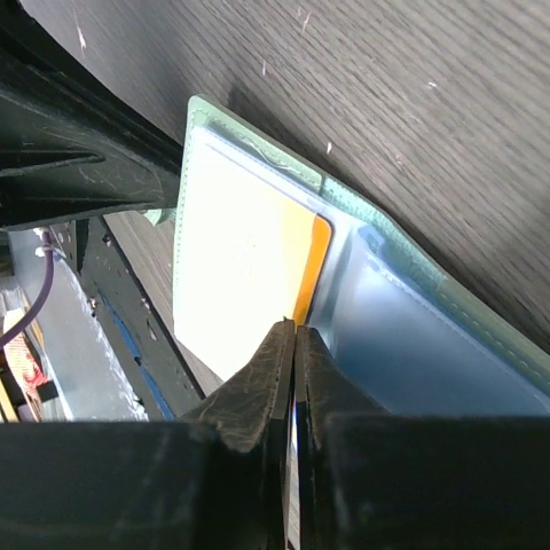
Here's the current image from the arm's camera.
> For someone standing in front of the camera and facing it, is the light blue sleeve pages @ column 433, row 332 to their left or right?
left
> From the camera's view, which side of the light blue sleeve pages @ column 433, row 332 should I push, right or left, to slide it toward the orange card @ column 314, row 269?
right
